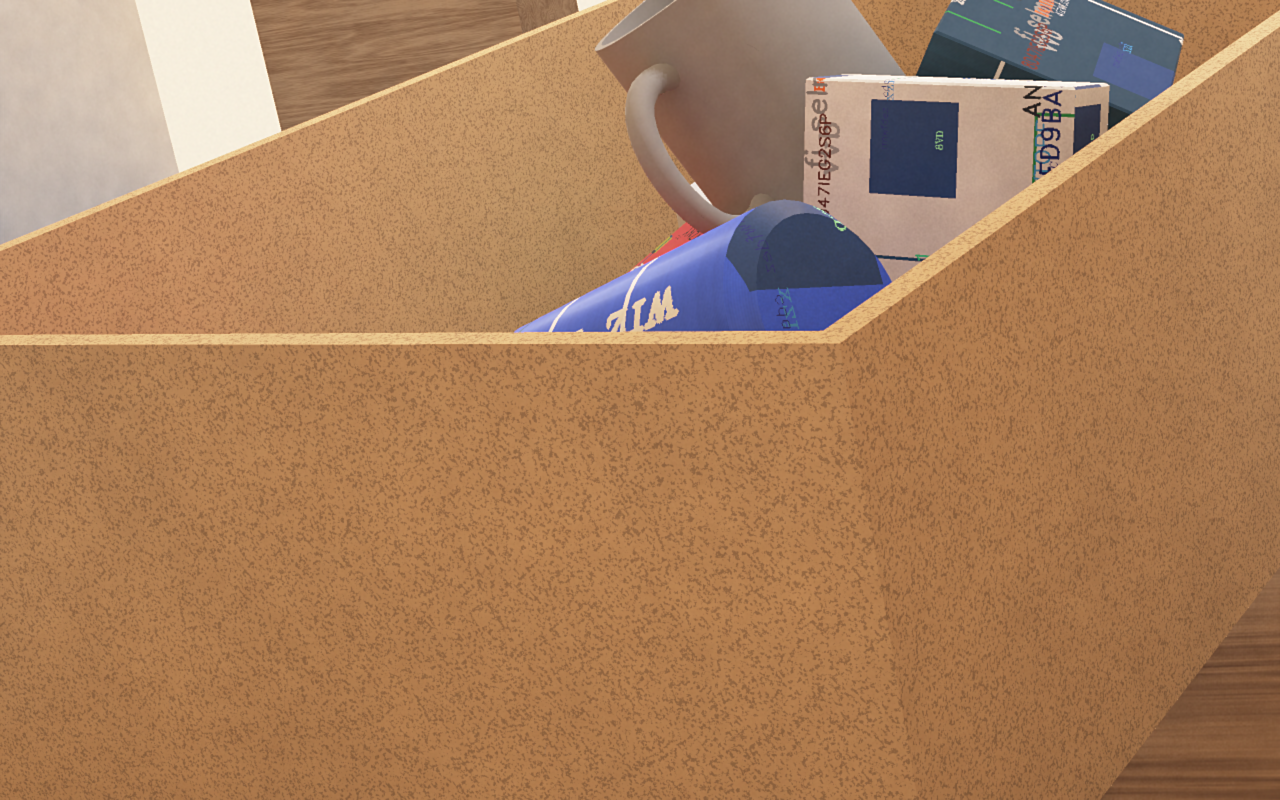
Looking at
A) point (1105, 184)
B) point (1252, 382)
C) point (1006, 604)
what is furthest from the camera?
point (1252, 382)

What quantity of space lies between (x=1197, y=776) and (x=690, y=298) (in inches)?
7.94

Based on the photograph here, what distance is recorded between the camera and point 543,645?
0.60 meters

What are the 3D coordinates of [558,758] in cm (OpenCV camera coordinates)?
(-2.2, 9.5, 61.4)

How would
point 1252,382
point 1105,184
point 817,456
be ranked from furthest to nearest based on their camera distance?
point 1252,382 → point 1105,184 → point 817,456

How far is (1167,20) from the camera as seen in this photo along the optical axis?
1.07m

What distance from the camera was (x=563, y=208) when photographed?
3.594ft

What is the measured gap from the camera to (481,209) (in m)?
1.04

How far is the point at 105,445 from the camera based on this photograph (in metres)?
0.67

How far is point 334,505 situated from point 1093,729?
0.718ft

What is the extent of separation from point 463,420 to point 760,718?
106mm

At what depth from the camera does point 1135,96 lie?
0.75 meters

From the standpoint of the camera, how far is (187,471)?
2.142ft

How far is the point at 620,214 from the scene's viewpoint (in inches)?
44.68

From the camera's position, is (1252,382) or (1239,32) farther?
(1239,32)

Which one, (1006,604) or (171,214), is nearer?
(1006,604)

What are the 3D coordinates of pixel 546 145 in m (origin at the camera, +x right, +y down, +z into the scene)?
(-0.044, -0.119, 1.084)

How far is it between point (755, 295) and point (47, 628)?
0.27 meters

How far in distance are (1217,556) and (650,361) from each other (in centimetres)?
25.3

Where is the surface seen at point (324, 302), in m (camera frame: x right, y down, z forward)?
(-0.131, -0.040, 0.957)

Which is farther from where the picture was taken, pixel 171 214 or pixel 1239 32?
pixel 1239 32

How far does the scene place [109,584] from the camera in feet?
2.26

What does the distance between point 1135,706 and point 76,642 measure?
319 mm
